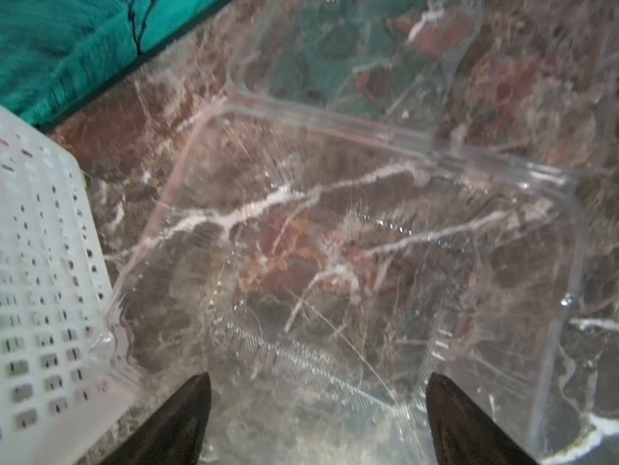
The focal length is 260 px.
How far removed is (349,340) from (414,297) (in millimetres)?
46

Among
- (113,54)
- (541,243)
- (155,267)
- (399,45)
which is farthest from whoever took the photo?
(113,54)

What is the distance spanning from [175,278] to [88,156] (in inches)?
5.11

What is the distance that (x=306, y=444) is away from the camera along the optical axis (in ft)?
0.514

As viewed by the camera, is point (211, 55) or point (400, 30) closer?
point (400, 30)

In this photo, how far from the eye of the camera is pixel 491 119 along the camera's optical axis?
5.80 inches

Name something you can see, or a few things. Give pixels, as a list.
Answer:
- empty clear container (350, 261)

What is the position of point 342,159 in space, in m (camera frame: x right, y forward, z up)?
(0.022, 0.167, 0.043)

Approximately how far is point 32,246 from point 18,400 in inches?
3.03

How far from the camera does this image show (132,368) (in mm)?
189

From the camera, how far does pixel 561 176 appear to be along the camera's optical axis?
5.36 inches

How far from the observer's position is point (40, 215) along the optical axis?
6.41 inches

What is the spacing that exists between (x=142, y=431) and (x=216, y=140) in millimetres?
169

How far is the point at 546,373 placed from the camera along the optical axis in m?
0.130

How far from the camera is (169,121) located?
0.205m

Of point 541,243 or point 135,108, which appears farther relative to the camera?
point 135,108

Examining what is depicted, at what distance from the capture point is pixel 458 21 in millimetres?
157

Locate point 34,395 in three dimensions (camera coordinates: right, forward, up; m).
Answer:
(-0.122, 0.117, -0.067)
